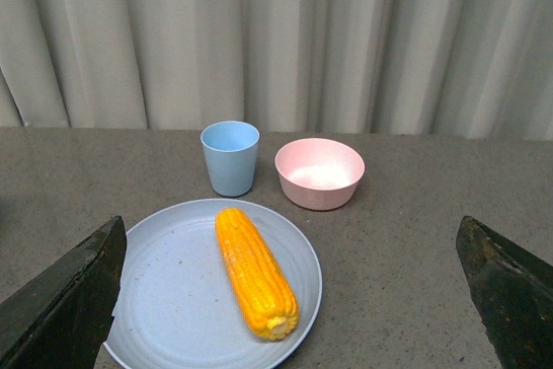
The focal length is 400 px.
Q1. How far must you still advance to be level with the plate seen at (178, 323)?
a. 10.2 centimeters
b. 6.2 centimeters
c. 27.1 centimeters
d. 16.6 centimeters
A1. d

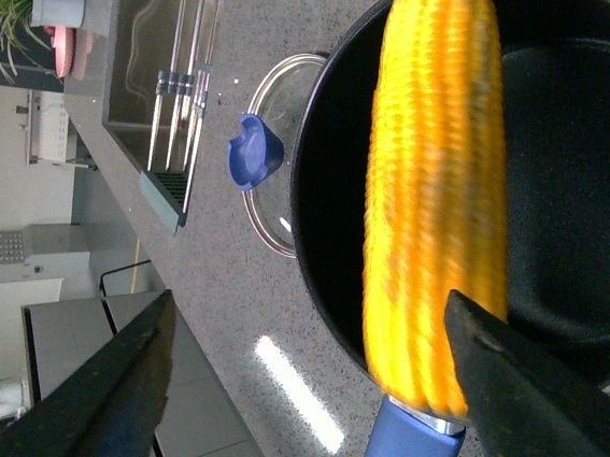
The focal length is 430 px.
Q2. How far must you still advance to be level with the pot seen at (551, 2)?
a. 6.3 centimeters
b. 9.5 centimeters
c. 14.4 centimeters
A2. b

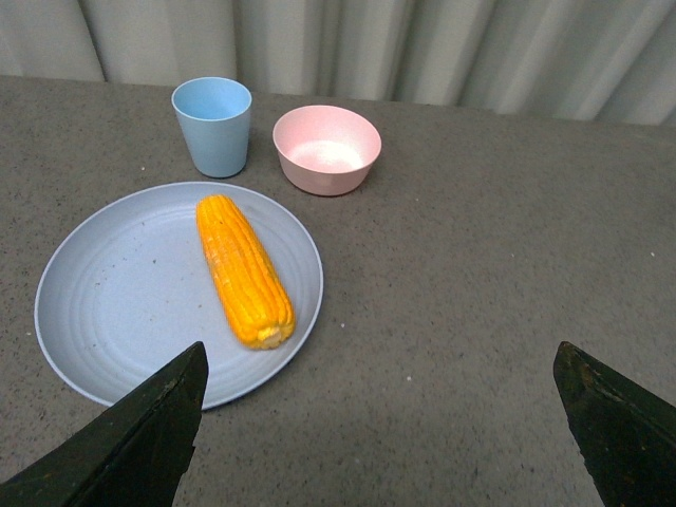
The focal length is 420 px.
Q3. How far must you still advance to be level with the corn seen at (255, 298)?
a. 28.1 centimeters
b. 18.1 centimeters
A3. b

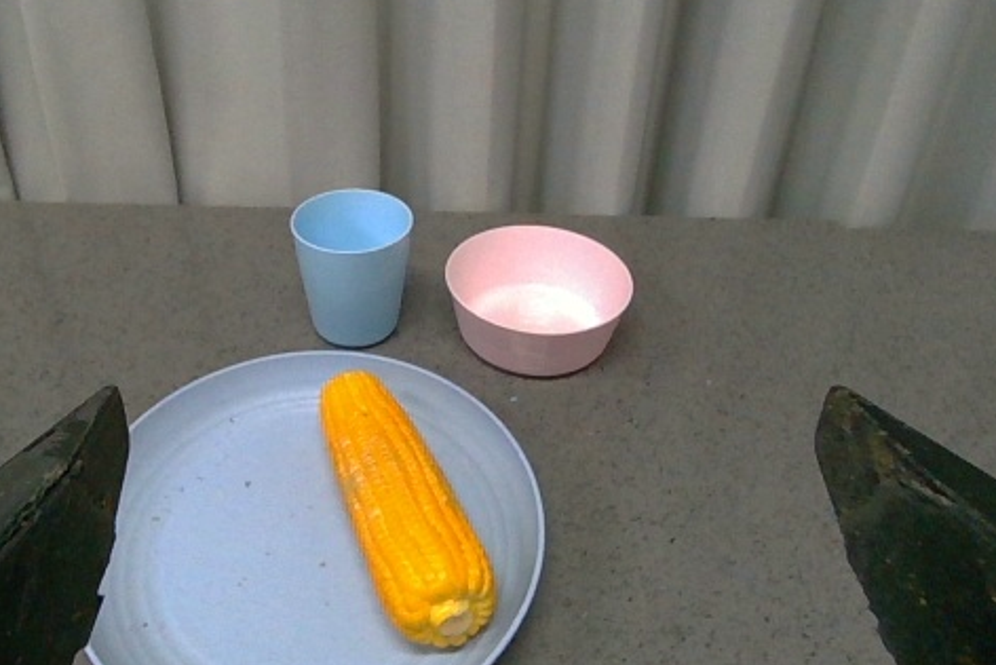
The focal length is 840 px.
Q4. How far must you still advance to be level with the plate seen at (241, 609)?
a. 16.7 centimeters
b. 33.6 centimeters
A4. a

